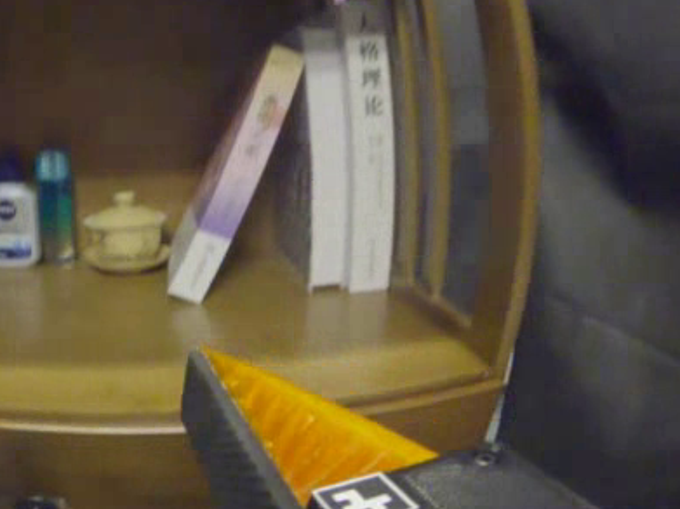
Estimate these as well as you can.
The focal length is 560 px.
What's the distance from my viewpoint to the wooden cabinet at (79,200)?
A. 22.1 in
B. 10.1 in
A. 22.1 in
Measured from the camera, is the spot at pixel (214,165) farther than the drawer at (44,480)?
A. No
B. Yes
B. Yes
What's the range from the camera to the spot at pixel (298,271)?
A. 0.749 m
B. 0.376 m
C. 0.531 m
C. 0.531 m
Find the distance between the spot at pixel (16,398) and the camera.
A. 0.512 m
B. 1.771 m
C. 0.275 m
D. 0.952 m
C. 0.275 m
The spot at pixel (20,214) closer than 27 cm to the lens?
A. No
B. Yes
A. No
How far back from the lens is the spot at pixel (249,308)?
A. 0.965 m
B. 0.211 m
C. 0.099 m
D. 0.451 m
D. 0.451 m
